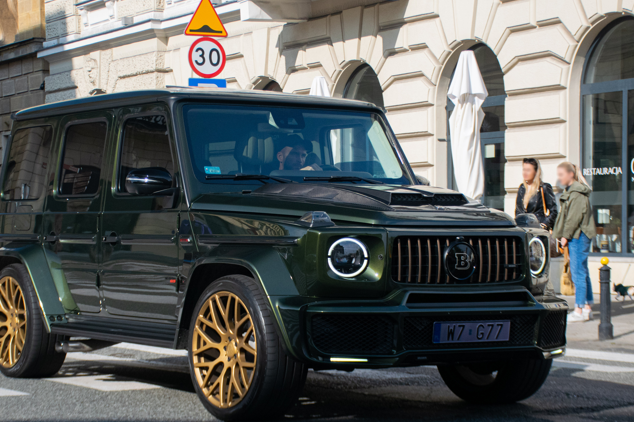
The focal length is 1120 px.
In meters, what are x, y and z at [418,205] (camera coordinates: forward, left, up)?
(6.27, -0.57, 0.03)

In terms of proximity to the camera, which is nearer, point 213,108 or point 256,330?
point 256,330

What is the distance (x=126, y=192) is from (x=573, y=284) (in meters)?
7.71

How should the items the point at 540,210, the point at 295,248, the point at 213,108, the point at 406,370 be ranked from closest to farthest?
the point at 295,248
the point at 213,108
the point at 406,370
the point at 540,210

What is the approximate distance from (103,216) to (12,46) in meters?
24.3

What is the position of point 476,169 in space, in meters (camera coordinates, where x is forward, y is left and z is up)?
(14.42, -2.04, 0.53)

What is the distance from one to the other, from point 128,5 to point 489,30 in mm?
11435

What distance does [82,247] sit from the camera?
24.9ft

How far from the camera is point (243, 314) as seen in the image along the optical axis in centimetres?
601

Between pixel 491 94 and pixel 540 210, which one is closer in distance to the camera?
pixel 540 210

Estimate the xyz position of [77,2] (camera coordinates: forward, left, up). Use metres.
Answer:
(27.81, 5.93, 5.18)

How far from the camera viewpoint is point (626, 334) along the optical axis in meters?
11.4

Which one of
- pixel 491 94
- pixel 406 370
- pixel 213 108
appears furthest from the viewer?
pixel 491 94

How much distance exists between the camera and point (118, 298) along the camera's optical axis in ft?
23.7

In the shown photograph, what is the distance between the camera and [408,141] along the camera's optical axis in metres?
18.7

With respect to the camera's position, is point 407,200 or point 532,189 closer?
point 407,200

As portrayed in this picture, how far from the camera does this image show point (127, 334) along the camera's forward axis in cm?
694

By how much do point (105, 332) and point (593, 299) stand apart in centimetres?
932

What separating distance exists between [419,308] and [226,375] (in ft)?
3.83

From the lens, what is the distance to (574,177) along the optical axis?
13.3m

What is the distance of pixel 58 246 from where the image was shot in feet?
25.7

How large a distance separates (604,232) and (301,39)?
7.59 meters

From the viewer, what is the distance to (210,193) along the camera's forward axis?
6.60m
